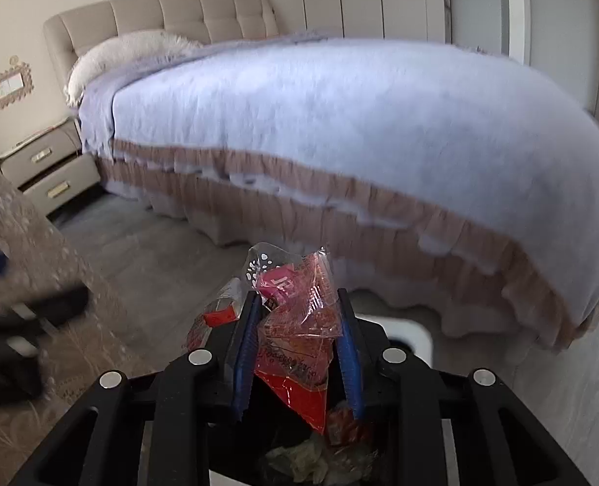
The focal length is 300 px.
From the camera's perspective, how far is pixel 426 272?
0.494m

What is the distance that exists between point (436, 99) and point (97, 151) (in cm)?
126.3

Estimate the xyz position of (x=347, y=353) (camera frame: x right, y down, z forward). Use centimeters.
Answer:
(1.4, 3.3, 8.5)

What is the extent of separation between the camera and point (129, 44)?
3.697ft

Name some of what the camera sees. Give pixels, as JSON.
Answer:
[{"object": "pale paper", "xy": [312, 454]}]

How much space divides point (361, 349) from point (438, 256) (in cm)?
43.3

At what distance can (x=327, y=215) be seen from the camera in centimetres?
54.9

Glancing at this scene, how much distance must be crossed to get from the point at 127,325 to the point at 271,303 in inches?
27.75

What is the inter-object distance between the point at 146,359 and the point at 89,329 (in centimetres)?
28.3

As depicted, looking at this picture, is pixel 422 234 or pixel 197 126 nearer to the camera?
pixel 422 234

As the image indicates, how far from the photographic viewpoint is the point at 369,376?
7.2cm

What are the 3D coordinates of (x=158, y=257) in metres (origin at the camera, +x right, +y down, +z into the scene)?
(-0.432, 0.047, 0.850)

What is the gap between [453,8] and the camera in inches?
84.83

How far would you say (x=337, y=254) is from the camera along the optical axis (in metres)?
0.597

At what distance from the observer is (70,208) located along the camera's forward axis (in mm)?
1202

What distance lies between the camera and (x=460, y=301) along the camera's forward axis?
1.528ft

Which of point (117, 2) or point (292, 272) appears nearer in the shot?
point (292, 272)

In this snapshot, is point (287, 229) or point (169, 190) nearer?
point (287, 229)
